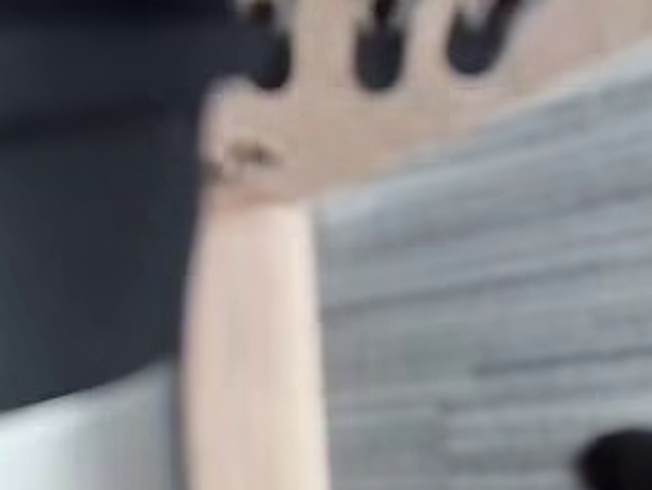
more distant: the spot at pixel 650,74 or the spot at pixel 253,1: spot at pixel 650,74
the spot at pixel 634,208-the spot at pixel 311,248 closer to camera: spot at pixel 634,208
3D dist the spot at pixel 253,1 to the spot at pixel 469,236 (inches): 21.0
